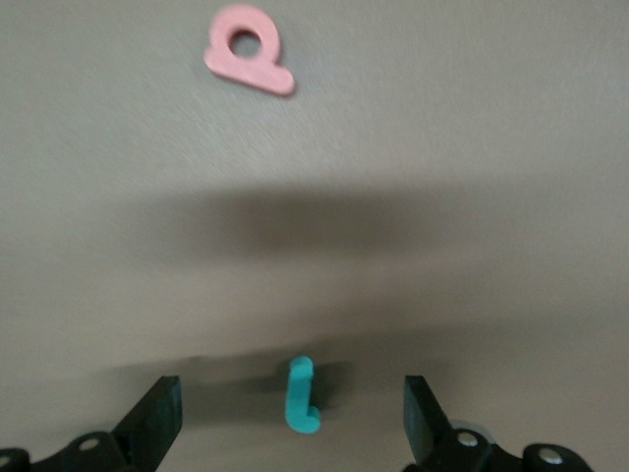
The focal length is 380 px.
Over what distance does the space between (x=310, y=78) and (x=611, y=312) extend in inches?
6.57

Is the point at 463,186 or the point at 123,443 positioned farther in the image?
the point at 463,186

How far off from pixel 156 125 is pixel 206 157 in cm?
2.2

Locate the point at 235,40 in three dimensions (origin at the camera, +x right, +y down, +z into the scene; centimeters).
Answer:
(-3.0, -7.4, 13.9)

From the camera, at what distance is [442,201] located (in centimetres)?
15.6

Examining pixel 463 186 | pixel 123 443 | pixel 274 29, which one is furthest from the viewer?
pixel 463 186

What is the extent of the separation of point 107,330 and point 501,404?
179 millimetres

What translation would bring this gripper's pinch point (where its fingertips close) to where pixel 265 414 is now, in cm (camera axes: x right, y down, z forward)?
(-1.3, 1.6, 0.5)

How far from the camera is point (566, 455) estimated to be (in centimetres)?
9.3

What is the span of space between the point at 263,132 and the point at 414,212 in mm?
68

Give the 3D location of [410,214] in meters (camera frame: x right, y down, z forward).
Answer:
(0.038, -0.010, 0.157)

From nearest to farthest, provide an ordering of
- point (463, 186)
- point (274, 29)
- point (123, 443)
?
1. point (123, 443)
2. point (274, 29)
3. point (463, 186)

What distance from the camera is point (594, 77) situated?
0.495 ft

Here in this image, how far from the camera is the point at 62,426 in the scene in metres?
0.165

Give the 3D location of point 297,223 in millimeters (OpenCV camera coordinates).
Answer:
(-8, -7, 155)

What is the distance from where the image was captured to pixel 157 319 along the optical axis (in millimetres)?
159

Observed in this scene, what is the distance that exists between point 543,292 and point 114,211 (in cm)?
18.4

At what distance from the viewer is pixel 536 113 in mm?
152

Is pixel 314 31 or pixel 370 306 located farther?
pixel 370 306

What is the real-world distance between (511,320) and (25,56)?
0.220 metres

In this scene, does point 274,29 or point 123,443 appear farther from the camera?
point 274,29

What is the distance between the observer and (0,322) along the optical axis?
15.5 centimetres

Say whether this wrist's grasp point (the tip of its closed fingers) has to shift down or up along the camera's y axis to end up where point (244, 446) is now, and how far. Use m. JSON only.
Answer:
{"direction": "down", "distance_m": 0.032}

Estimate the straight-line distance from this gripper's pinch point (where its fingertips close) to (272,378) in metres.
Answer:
0.010

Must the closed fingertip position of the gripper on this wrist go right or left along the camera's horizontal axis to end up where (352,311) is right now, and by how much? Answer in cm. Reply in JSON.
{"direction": "right", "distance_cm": 2.5}

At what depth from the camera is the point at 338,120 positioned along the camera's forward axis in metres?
0.148

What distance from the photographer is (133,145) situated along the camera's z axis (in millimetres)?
146
